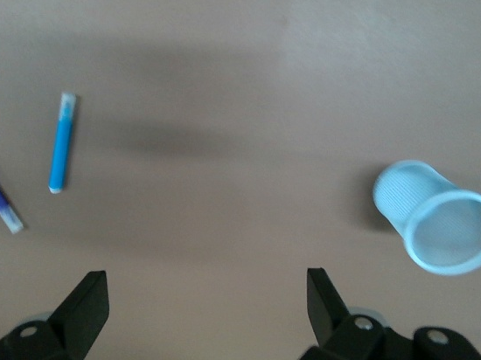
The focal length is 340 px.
If the image were rotated 180 degrees, which side would the blue cup be on, left or right?
=> Left.
Suppose the image is cut down the middle and the two halves trade places. Would the blue cup then sit in the right-hand half?
=> No.
